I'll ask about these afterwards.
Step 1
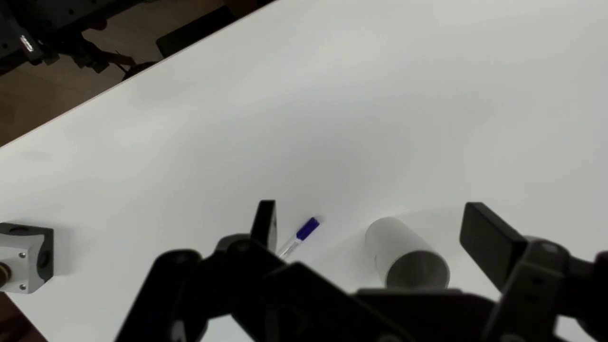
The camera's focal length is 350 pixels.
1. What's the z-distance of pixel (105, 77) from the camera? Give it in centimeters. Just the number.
123.6
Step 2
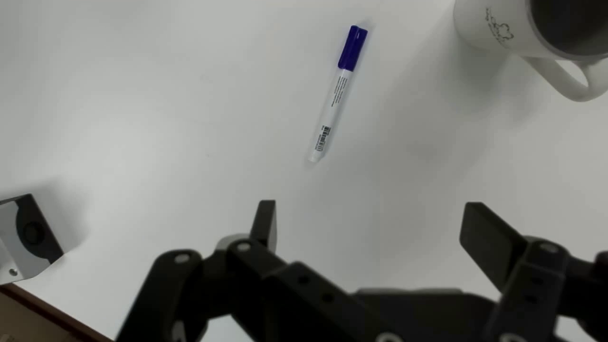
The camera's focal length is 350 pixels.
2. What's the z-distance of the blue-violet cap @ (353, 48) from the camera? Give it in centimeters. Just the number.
31.3
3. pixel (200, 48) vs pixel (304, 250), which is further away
pixel (304, 250)
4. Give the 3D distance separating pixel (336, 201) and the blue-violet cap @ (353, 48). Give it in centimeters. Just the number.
15.8
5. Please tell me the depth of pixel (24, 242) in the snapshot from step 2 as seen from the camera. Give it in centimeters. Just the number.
36.2
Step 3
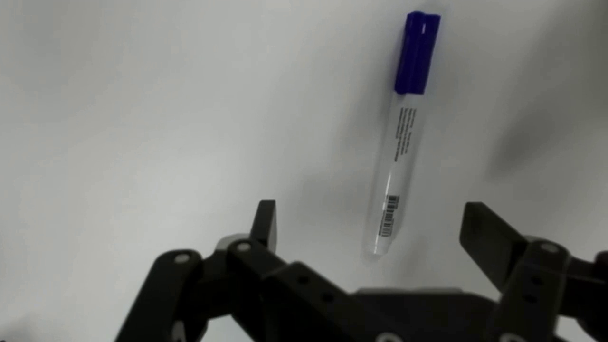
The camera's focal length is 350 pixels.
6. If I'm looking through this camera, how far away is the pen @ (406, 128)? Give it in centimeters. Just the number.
18.2
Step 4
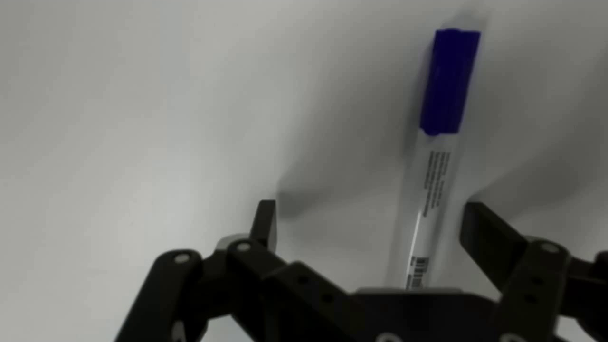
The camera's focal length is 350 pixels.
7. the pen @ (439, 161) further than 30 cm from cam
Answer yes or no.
No.
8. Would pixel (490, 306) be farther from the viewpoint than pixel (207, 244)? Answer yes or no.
No.
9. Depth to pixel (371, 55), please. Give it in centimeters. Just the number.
14.3
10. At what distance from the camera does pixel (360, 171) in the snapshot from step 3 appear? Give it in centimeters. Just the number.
20.7
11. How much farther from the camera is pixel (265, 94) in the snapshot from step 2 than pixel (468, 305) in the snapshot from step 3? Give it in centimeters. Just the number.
25.1
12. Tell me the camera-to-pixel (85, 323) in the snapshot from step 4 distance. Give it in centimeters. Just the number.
20.5
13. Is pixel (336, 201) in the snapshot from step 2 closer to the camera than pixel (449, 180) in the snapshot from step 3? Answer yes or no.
No.
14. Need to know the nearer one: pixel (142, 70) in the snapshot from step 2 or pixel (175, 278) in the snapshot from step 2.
pixel (175, 278) in the snapshot from step 2
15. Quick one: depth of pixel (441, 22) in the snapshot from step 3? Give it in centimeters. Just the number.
17.7
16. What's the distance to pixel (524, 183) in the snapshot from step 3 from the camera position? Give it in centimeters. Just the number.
19.9
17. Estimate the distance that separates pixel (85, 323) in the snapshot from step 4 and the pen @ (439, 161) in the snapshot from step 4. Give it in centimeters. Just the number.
21.5
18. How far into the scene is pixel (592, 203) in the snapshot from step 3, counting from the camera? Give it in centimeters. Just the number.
19.8
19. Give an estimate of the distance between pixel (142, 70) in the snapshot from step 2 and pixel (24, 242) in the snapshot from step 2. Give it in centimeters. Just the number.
21.9
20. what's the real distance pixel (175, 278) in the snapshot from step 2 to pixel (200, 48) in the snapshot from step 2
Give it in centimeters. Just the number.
28.1
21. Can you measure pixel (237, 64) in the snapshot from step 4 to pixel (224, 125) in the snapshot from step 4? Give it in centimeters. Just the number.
2.7
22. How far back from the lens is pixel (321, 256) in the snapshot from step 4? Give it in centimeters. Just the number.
17.7
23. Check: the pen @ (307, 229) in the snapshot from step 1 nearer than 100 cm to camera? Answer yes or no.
Yes.
